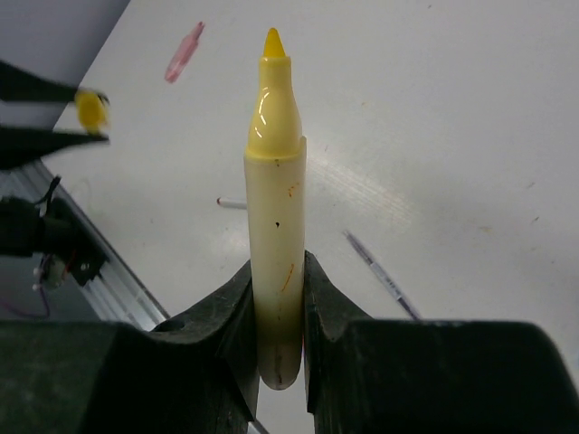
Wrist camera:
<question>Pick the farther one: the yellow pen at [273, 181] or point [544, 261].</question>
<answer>Point [544, 261] is the farther one.</answer>
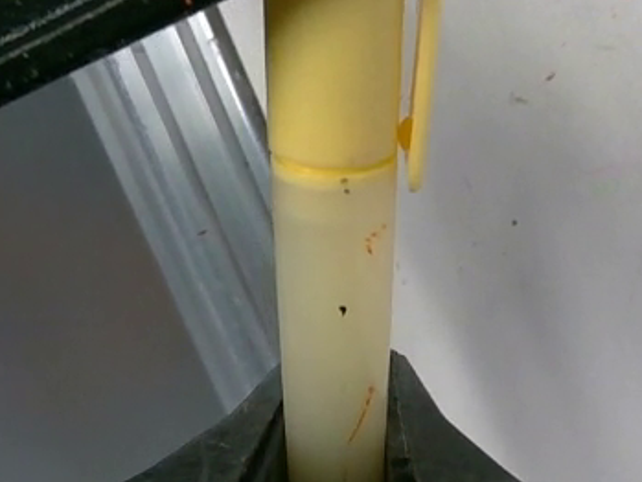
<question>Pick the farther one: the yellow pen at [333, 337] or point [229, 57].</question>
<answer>Point [229, 57] is the farther one.</answer>
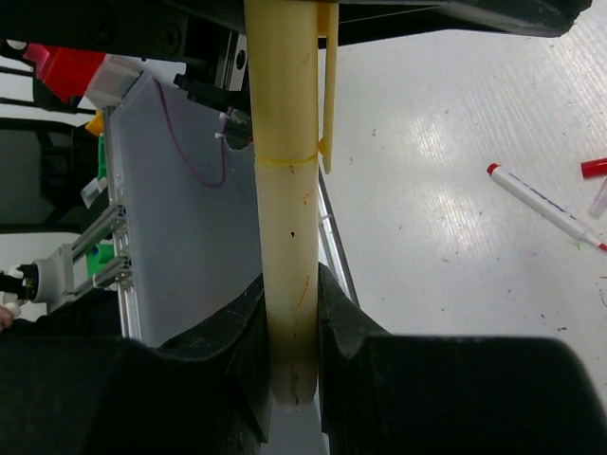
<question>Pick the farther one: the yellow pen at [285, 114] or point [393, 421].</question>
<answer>The yellow pen at [285, 114] is the farther one.</answer>
